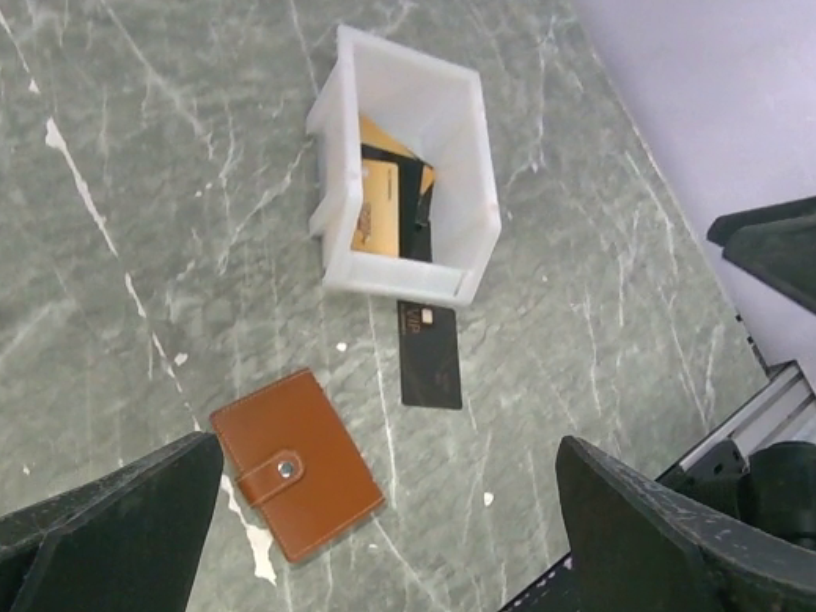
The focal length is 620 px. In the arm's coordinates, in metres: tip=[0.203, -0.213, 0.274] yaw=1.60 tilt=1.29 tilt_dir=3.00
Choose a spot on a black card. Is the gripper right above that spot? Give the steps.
Black card: pixel (430, 335)
Where the gripper would land: (199, 542)
Gap right in the image: about 0.155 m
Gap up in the image: about 0.167 m
Image right, in the arm's axes = (cos(yaw), sin(yaw)) = (cos(1.60), sin(1.60)) = (-0.029, 1.000)
Image up, in the arm's axes = (-sin(yaw), cos(yaw)) = (-1.000, -0.029)
Move = gap right * image right + gap up * image up = 0.155 * (-0.029, 1.000) + 0.167 * (-1.000, -0.029) = (-0.171, 0.150) m
Goal = tip + move = (0.203, -0.213) + (-0.171, 0.150) = (0.032, -0.063) m
Length of the move = sqrt((-0.171)^2 + 0.150^2) = 0.227 m
Lined up (within 0.02 m)? 0.227 >= 0.02, so no
